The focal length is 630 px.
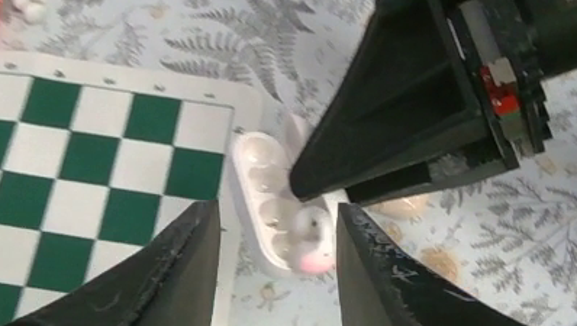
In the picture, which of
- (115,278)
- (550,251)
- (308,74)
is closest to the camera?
(115,278)

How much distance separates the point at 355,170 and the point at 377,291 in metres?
0.15

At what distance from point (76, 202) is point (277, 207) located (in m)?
0.21

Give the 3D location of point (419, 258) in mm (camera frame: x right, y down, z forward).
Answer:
(89, 64, 426)

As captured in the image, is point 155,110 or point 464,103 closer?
point 464,103

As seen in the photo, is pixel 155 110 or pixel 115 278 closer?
pixel 115 278

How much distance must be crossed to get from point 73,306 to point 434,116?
0.17m

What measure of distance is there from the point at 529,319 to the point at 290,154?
0.792ft

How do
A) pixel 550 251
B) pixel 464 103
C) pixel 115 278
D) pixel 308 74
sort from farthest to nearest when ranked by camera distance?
pixel 308 74 > pixel 550 251 > pixel 464 103 > pixel 115 278

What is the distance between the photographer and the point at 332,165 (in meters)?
0.24

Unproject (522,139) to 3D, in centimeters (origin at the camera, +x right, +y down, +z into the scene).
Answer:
(9.1, -0.9, 24.2)

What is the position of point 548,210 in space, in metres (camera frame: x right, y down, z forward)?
(0.185, 0.034, 0.446)

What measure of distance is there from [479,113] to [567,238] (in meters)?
0.28

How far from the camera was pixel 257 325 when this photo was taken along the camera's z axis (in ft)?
1.31

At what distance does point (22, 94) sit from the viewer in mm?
446

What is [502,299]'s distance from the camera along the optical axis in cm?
42.0

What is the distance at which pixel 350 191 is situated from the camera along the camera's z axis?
0.860ft

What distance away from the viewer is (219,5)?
0.49 meters

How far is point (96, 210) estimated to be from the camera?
41.9 centimetres

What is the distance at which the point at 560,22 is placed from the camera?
21.9 centimetres

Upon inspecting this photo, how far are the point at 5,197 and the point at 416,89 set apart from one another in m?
0.31

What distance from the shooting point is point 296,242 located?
249 mm
